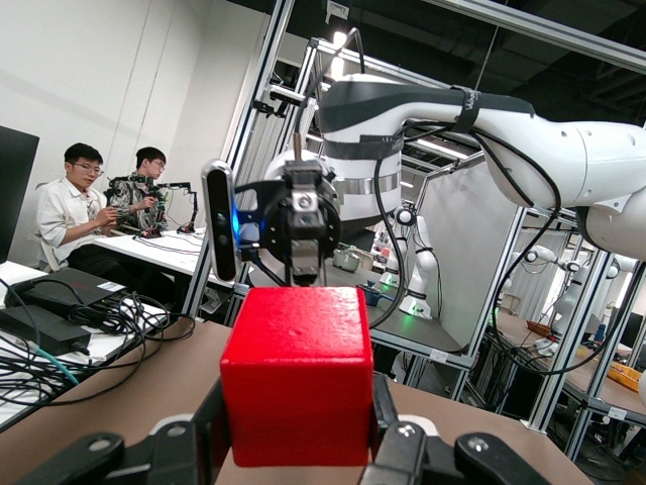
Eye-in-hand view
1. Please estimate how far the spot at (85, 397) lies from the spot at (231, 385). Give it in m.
0.74
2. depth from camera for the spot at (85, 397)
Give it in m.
0.70
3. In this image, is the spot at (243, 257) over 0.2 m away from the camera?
yes
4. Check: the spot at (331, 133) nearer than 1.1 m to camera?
yes
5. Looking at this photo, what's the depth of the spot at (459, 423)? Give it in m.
1.11
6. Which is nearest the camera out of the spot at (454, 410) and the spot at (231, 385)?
spot at (231, 385)
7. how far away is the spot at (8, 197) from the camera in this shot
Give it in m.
0.88
